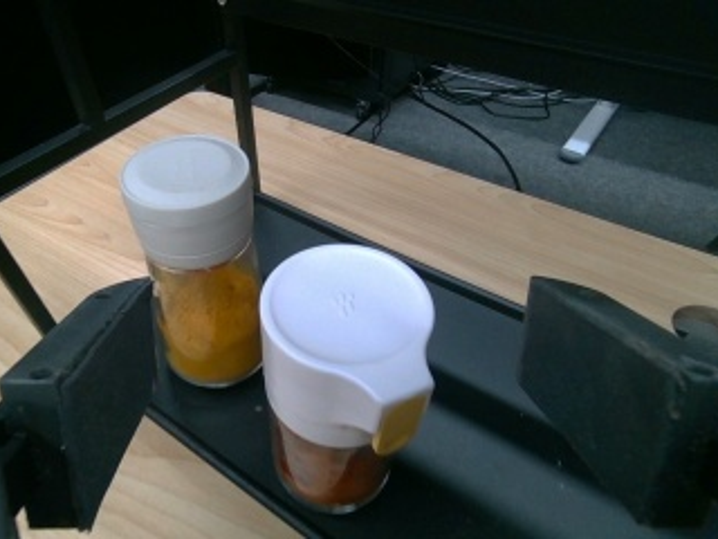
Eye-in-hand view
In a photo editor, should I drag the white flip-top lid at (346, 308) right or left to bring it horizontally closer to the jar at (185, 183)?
left
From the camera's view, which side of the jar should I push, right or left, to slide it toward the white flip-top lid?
left
